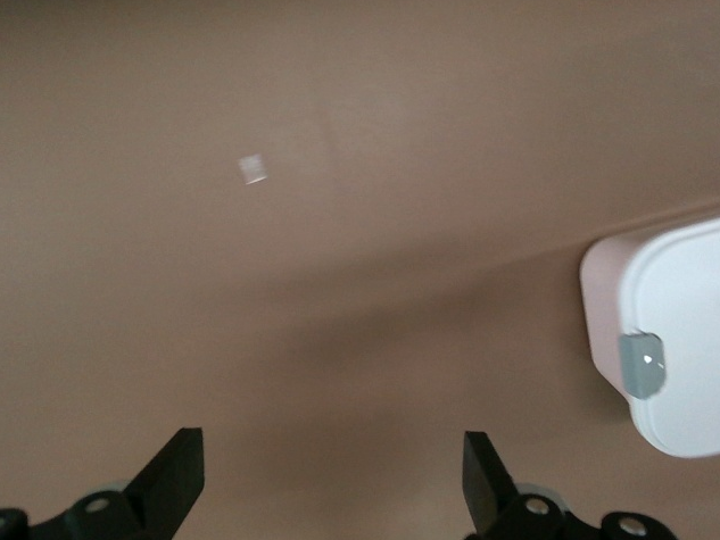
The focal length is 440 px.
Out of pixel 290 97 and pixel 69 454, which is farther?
pixel 69 454

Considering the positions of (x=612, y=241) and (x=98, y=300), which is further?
(x=98, y=300)

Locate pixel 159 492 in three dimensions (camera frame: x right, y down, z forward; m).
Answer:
(-0.054, 0.060, 0.117)

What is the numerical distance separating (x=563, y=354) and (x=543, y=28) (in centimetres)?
39.3

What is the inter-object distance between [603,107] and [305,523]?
2.179 ft

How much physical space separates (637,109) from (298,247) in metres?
0.430

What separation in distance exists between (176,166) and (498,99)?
381 millimetres

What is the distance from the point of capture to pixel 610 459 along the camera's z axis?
602mm

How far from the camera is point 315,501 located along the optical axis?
0.609 m

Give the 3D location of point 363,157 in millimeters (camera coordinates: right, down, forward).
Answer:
(4, -131, 516)

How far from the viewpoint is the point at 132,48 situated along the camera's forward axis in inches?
19.26

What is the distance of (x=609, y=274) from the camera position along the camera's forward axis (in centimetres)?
44.0

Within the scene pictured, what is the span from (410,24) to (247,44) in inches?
7.16

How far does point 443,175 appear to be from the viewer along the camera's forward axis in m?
0.522

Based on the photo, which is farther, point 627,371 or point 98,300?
point 98,300

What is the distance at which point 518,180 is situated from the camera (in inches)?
20.61

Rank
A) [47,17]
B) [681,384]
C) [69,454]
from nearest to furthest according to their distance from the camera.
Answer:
[681,384] → [47,17] → [69,454]

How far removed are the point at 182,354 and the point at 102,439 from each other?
0.169 metres

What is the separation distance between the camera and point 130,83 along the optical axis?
0.496 meters

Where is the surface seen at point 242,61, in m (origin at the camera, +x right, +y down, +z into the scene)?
(-0.131, -0.233, 0.494)

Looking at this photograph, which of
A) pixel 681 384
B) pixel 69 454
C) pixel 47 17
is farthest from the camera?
pixel 69 454

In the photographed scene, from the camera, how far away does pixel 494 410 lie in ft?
1.917

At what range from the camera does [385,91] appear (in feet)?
1.646
